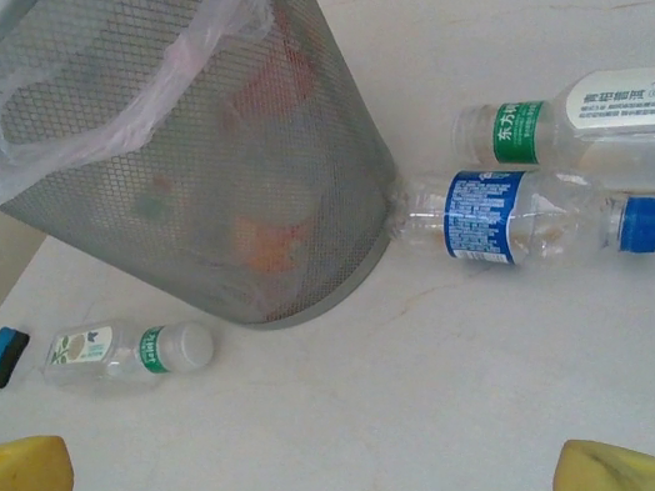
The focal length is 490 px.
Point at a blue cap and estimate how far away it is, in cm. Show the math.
Location: (646, 213)
Edges: (640, 252), (646, 197)
Apparent size = sqrt((646 - 640)^2 + (252 - 197)^2) = 55 px
Actual size ≈ 2.9 cm
Distance = focal length * actual size / apparent size = 490 * 2.9 / 55 = 25.8 cm
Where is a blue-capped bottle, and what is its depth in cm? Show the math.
Location: (510, 218)
Edges: (529, 171), (529, 261)
Apparent size = 261 - 171 = 90 px
Actual size ≈ 5.3 cm
Distance = focal length * actual size / apparent size = 490 * 5.3 / 90 = 28.9 cm
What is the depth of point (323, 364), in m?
0.368
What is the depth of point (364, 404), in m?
0.338
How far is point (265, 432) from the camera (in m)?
0.367
